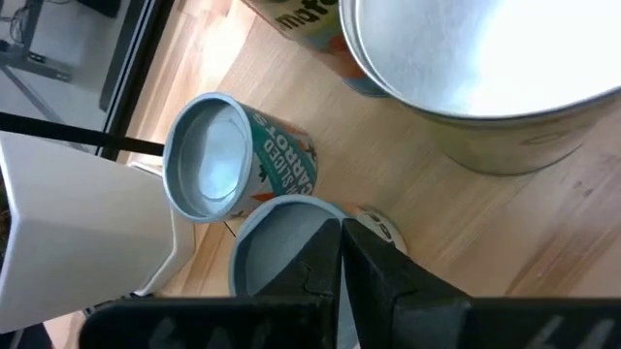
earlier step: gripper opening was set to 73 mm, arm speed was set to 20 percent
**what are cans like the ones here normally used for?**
storing preserved food

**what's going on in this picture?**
a black gripper is reaching over some round cans with printed labels on a light wooden surface, with a white object off to the left.

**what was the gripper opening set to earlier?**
the gripper opening was set to 73 mm.

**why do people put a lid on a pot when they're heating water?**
a lid keeps the heat in so the water boils faster.

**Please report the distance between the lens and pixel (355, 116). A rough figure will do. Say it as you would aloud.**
Twenty-four centimetres.

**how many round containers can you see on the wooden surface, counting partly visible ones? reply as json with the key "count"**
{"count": 4}

